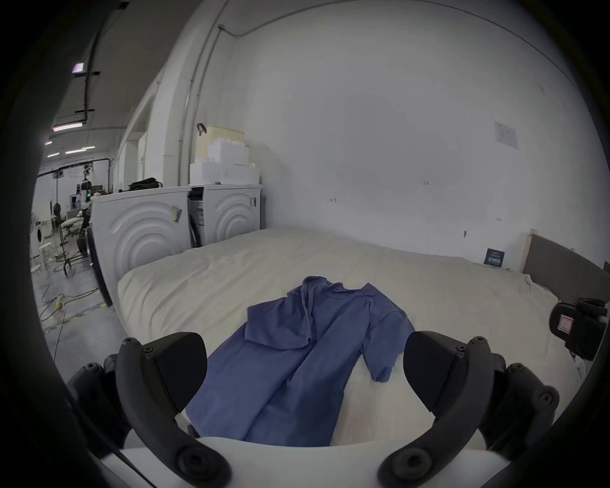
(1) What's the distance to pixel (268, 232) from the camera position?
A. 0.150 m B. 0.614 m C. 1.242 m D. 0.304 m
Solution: C
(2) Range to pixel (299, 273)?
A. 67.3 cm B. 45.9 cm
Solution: A
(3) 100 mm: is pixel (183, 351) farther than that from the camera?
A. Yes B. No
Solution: B
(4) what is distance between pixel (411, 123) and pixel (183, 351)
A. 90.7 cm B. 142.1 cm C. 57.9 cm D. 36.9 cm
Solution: B
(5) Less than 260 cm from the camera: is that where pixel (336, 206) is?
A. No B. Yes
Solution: B
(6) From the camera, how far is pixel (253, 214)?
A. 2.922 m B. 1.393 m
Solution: B
